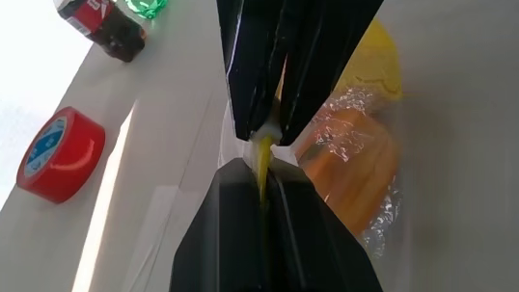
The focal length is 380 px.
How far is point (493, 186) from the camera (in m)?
0.162
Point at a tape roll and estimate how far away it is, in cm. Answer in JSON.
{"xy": [60, 160], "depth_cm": 42.5}
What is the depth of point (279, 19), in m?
0.070
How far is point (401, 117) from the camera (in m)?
0.206
